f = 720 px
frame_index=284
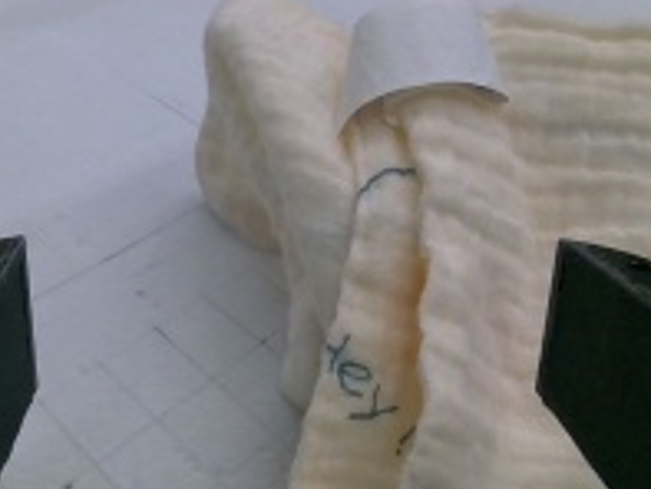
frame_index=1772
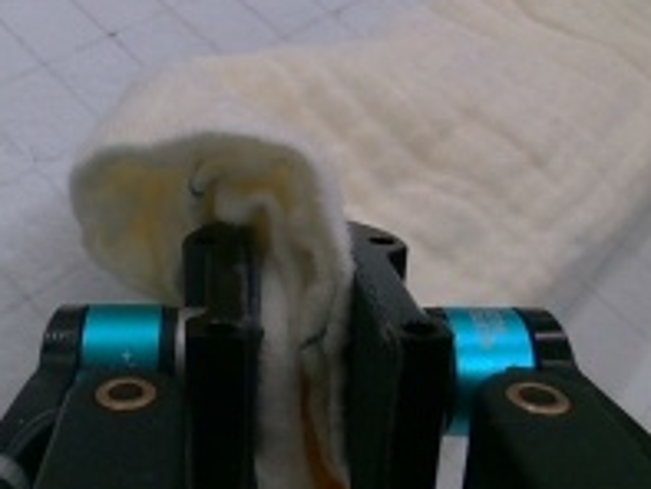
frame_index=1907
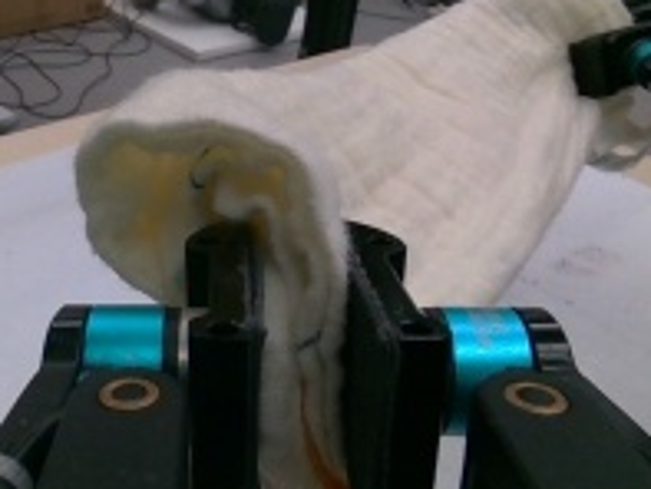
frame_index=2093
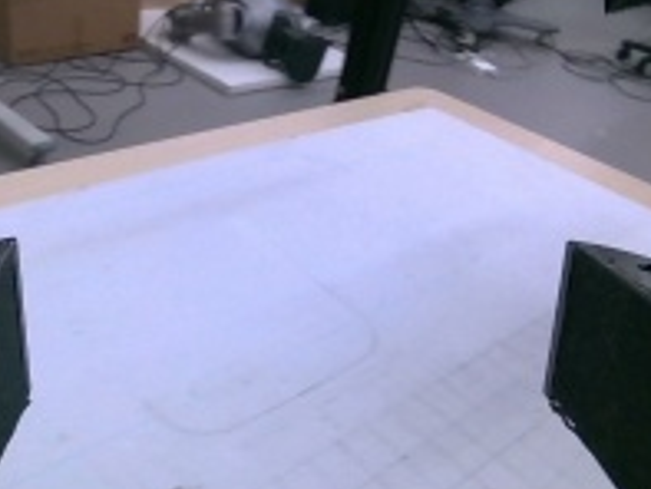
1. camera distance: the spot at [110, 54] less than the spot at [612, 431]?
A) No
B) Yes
A) No
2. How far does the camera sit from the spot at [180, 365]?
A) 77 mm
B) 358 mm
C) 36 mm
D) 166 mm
B) 358 mm
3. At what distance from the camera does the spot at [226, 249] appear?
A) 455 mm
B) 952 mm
A) 455 mm
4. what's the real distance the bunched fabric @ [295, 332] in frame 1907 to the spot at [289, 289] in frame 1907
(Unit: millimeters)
6 mm
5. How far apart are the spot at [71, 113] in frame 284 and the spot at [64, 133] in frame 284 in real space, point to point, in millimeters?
15 mm
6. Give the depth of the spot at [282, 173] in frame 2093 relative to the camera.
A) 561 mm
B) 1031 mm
A) 561 mm
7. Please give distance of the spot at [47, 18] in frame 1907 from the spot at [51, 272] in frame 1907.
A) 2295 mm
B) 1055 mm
A) 2295 mm
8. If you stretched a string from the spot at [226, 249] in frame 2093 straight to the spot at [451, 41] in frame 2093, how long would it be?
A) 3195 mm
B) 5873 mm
A) 3195 mm
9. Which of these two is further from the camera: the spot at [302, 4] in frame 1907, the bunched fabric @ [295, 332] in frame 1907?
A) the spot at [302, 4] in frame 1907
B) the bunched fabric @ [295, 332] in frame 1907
A) the spot at [302, 4] in frame 1907
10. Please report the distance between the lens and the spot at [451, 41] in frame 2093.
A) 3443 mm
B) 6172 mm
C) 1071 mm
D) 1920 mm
A) 3443 mm
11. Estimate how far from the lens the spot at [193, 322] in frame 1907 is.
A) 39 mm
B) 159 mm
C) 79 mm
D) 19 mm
C) 79 mm
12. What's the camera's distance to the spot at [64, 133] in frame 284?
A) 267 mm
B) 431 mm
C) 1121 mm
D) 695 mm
A) 267 mm
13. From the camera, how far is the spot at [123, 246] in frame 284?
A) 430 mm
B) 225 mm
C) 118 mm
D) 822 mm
B) 225 mm
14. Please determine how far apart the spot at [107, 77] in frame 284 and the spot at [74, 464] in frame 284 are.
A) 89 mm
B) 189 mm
B) 189 mm
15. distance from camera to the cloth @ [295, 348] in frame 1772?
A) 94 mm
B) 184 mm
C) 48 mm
A) 94 mm
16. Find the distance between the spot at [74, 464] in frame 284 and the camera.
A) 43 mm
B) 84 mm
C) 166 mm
C) 166 mm
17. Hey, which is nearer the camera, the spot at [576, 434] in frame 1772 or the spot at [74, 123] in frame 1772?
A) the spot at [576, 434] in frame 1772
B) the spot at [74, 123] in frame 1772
A) the spot at [576, 434] in frame 1772
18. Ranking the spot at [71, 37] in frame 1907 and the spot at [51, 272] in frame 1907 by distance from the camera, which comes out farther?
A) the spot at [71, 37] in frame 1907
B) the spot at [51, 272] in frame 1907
A) the spot at [71, 37] in frame 1907
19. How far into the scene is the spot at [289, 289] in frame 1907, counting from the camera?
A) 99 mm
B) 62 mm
A) 99 mm
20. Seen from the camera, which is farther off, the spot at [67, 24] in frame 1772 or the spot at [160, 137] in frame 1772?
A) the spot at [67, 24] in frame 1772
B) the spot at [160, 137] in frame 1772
A) the spot at [67, 24] in frame 1772
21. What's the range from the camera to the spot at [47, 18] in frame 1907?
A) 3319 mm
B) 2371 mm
B) 2371 mm
